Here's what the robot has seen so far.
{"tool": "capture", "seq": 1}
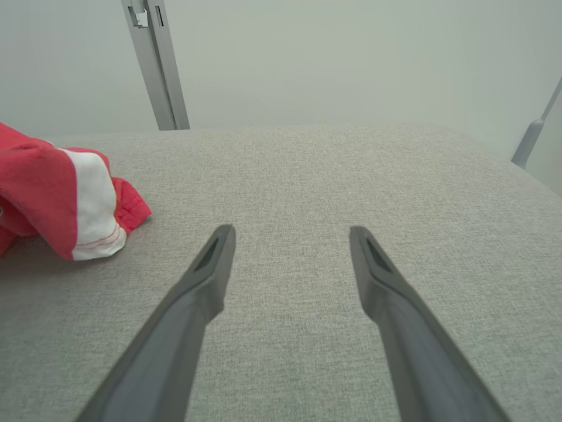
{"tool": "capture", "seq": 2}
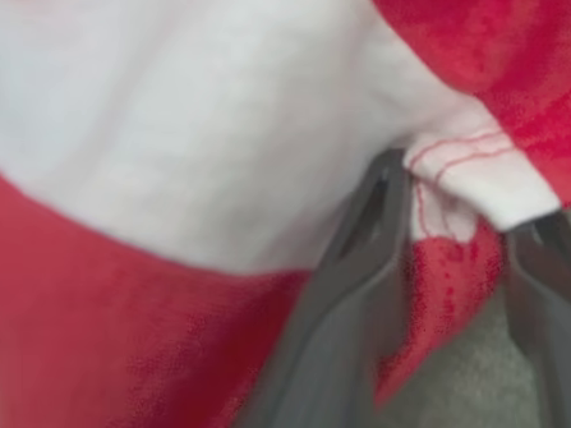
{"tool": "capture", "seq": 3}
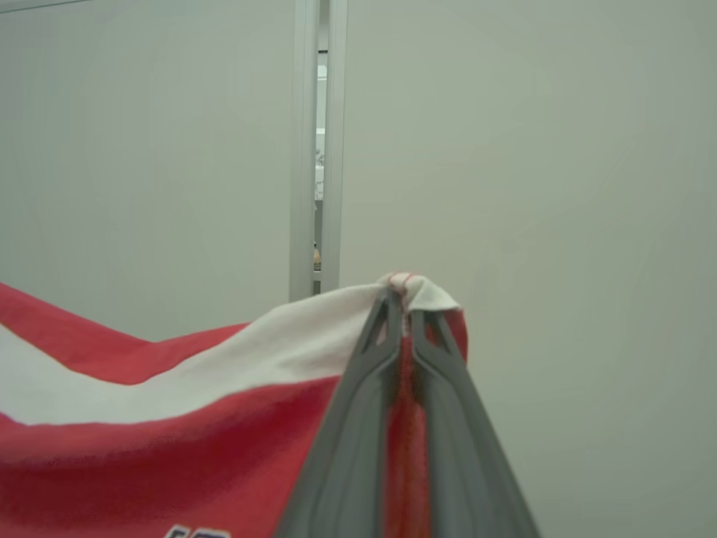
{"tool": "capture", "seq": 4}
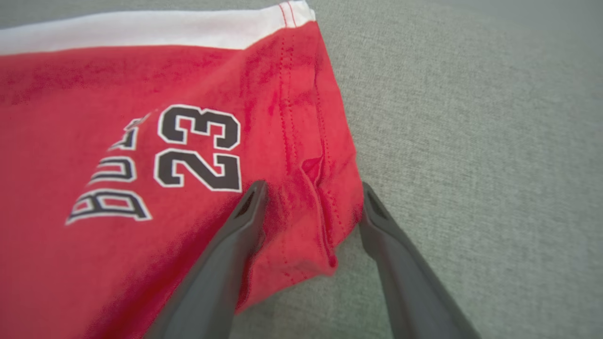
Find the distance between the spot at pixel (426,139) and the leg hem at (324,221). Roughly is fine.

roughly 3 in

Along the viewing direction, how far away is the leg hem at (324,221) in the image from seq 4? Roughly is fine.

3 in.

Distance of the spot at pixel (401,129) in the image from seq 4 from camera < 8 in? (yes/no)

Yes

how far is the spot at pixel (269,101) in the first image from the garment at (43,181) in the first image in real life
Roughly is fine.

23 in or so.

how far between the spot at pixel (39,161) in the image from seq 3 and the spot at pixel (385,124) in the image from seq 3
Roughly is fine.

Around 25 in, point to point.

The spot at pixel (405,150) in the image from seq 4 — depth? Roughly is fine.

The spot at pixel (405,150) in the image from seq 4 sits about 4 in away.

